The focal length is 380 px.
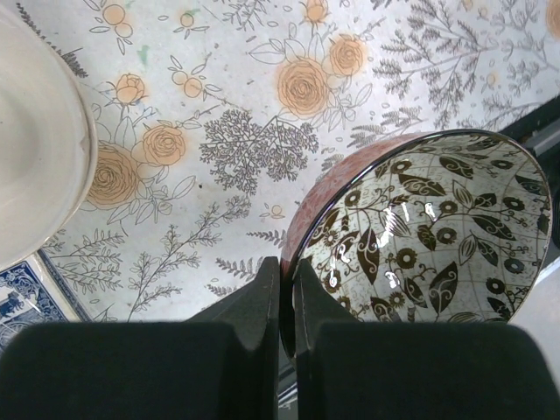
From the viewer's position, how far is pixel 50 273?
229 mm

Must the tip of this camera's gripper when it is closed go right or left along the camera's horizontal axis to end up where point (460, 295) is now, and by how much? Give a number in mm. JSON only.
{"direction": "right", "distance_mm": 83}

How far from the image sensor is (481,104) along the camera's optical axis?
1.040 feet

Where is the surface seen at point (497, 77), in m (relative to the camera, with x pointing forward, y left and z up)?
(0.318, -0.189, 0.115)

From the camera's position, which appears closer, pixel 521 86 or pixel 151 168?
pixel 151 168

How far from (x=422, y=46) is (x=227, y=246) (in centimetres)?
21.8

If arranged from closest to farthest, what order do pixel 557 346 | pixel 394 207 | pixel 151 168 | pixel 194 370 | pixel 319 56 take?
1. pixel 194 370
2. pixel 394 207
3. pixel 151 168
4. pixel 319 56
5. pixel 557 346

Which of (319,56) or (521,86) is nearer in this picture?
(319,56)

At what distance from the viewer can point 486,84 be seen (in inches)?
12.43

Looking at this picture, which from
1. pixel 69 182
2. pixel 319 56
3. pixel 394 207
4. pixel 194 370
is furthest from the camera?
pixel 319 56

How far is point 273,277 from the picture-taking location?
0.115 metres

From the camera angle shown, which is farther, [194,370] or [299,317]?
[299,317]

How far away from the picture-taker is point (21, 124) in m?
0.199

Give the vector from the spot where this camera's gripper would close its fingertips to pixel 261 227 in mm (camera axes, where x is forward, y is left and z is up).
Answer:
(129, 18, 8)

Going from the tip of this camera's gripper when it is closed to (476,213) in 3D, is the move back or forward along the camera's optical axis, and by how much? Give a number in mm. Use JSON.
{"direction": "forward", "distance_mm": 20}

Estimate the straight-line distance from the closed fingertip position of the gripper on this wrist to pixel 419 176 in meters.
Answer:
0.072

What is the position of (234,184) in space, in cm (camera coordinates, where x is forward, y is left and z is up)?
(26.8, 3.2, 1.8)

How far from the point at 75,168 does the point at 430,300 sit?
0.172 meters

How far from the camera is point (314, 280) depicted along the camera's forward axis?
113 mm

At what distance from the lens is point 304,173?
28.1 centimetres

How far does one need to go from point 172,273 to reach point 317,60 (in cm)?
18.3

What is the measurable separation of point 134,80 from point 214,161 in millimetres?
70

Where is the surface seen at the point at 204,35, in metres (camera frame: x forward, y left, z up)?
(0.249, 0.049, 0.114)

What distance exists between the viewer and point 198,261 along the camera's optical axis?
0.268 m

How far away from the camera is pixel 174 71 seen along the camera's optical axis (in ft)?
0.810

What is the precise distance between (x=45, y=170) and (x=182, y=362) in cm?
19.8

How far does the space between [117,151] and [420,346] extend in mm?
246
